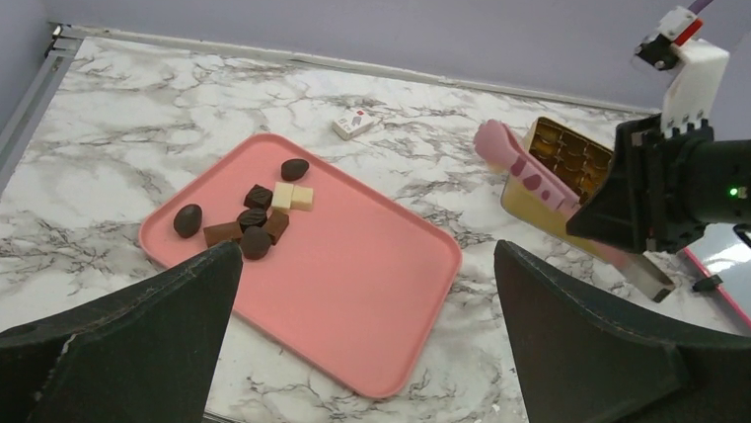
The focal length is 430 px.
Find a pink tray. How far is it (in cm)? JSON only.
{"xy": [343, 294], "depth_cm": 45.0}
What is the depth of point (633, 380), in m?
0.067
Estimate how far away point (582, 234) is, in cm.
36.9
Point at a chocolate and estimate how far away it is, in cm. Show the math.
Location: (189, 215)
Opposite edges: (187, 205), (187, 237)
Apparent size = 237 - 205 = 32 px
Physical size: about 3.3 cm
Depth = focal length * physical size / apparent size = 430 * 3.3 / 32 = 44.3 cm
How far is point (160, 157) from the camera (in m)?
0.501
